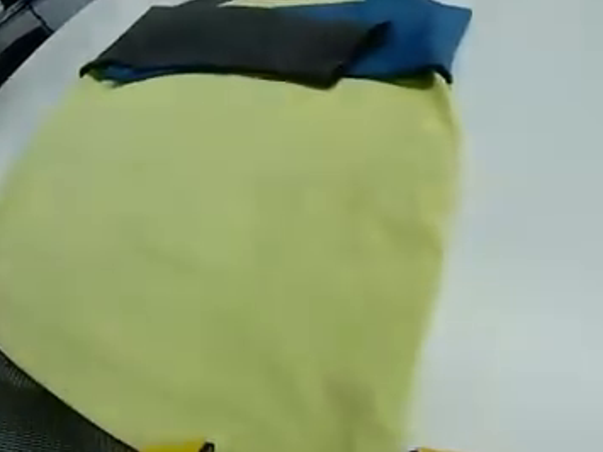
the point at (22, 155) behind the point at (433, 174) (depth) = 10 centimetres
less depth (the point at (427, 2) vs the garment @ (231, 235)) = The garment @ (231, 235)
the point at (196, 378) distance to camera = 13 centimetres
